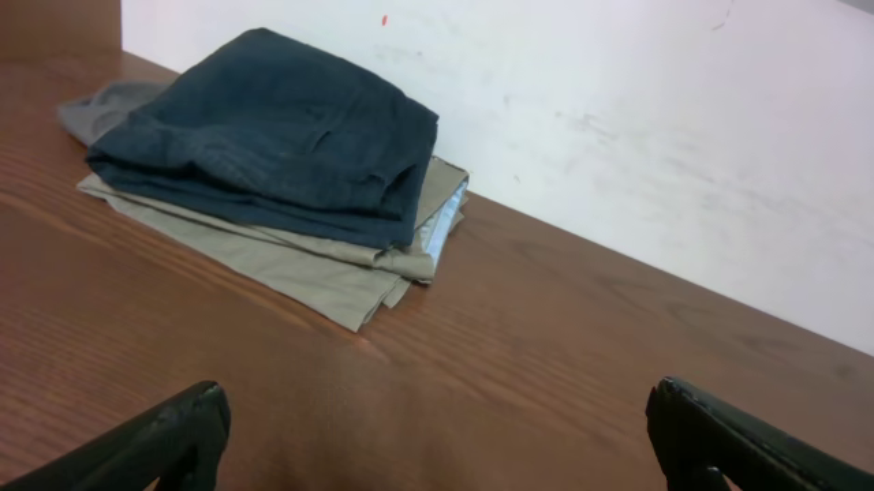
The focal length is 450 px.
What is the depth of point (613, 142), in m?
0.55
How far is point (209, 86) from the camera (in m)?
0.41
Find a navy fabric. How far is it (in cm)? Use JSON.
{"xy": [280, 142], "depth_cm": 41.0}
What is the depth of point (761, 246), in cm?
57.6
